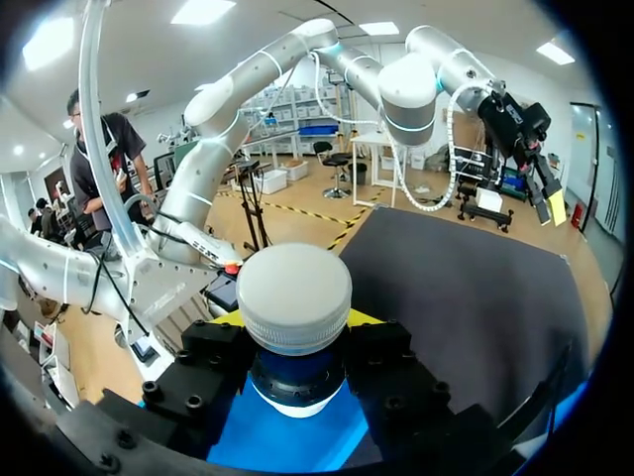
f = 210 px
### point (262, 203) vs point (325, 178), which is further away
point (325, 178)

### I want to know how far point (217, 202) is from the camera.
roughly 8.9 feet

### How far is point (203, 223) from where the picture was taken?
roughly 1.5 feet

